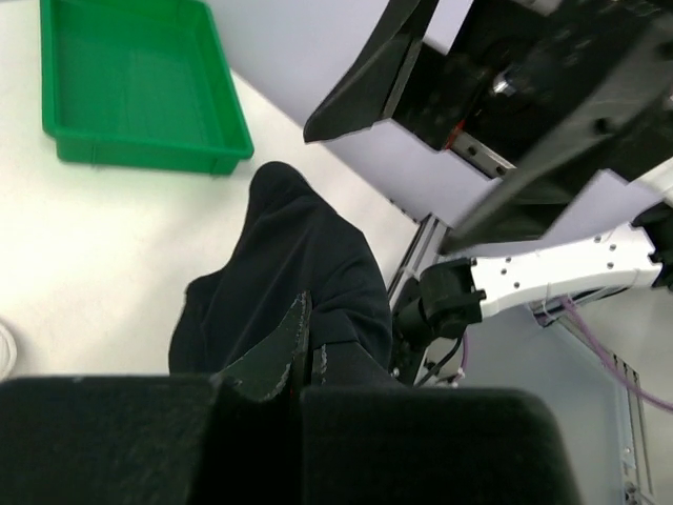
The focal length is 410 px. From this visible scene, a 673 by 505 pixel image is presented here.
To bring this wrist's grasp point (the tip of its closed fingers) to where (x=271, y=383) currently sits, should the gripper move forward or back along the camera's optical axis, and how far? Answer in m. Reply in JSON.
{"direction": "back", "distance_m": 0.076}

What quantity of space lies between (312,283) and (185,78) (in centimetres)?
65.6

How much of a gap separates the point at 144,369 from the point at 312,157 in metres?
0.46

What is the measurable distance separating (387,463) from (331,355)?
0.201 ft

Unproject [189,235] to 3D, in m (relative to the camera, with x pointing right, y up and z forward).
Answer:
(-0.186, 0.026, 0.527)

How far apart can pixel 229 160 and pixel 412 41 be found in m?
0.41

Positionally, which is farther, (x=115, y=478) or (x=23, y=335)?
(x=23, y=335)

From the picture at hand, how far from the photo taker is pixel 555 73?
189 millimetres

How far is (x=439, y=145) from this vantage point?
0.782 ft

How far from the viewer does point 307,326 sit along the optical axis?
110mm

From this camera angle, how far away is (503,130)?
22.5cm

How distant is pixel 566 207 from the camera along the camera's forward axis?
19.4 cm

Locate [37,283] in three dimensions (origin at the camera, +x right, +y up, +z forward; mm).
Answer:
(-300, -28, 410)

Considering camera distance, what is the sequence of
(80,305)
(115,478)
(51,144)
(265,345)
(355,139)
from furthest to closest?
1. (355,139)
2. (51,144)
3. (80,305)
4. (265,345)
5. (115,478)

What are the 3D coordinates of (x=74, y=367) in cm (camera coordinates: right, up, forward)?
(-24.8, -10.7, 38.7)

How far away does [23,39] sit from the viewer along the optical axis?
55.7 cm

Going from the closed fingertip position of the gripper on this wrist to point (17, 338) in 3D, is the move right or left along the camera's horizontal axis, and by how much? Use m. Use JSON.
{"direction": "left", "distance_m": 0.289}

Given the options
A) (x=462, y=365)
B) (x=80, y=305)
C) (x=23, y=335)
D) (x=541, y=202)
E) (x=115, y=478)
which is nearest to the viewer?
(x=115, y=478)

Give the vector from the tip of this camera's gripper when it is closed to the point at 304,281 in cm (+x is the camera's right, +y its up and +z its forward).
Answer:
(-0.5, 0.8, 0.4)

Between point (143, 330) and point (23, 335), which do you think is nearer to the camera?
point (23, 335)

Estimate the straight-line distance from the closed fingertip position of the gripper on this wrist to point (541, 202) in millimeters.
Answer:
112

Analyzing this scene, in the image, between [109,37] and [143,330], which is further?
[109,37]

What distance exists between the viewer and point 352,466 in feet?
0.10

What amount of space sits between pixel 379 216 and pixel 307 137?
21.47 inches

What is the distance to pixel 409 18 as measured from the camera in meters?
0.20

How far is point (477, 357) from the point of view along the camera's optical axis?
0.68 metres

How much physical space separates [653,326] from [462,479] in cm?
106.1
